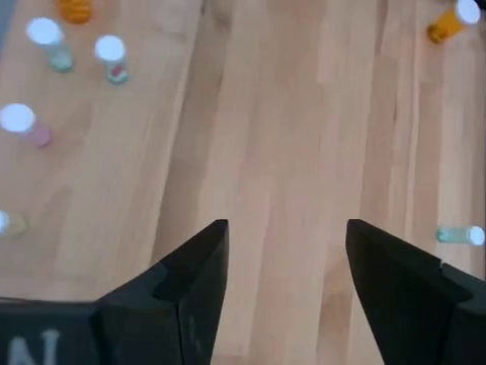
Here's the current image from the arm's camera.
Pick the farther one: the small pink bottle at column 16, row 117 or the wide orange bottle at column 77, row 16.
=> wide orange bottle
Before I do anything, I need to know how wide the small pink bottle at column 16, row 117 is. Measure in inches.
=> 0.9
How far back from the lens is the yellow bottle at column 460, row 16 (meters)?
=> 0.531
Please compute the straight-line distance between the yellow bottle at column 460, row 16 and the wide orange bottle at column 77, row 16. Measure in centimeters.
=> 56.8
